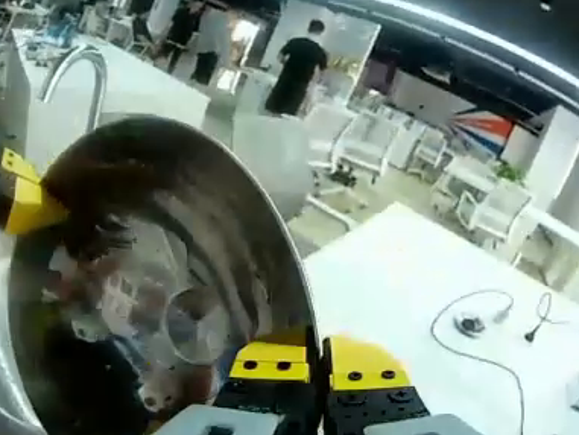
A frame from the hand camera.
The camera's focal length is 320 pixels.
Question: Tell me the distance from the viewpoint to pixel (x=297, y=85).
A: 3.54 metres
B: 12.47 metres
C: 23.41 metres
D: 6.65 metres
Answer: A

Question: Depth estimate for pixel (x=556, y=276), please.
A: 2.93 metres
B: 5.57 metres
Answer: A

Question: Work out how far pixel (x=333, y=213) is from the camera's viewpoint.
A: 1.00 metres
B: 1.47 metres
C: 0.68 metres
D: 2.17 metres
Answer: B

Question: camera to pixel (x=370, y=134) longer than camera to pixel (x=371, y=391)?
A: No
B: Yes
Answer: B

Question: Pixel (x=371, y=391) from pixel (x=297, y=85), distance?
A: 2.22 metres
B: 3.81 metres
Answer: B

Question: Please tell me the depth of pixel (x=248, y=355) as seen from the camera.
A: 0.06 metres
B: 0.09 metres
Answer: B

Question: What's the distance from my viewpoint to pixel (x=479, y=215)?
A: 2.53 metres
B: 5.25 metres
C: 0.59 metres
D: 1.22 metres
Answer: A

